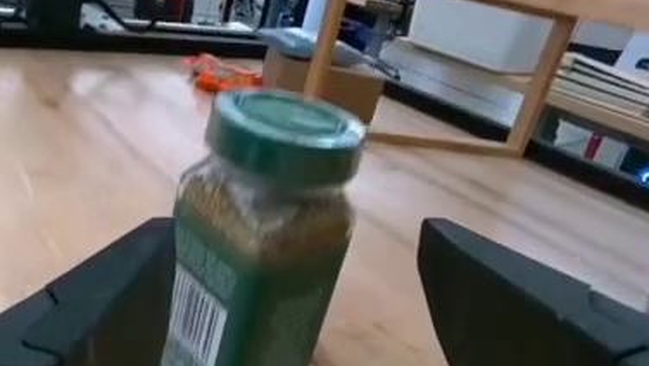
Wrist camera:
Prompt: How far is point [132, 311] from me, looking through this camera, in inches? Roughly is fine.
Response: Somewhere near 3 inches.

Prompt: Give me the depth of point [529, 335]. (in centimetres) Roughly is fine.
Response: Roughly 8 centimetres.

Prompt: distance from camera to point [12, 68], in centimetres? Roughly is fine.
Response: Its depth is about 45 centimetres.

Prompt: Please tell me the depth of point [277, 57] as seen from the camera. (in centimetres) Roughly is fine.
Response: 54 centimetres or so.

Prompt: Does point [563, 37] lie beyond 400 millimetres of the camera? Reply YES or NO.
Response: YES.

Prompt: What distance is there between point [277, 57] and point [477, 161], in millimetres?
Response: 218 millimetres

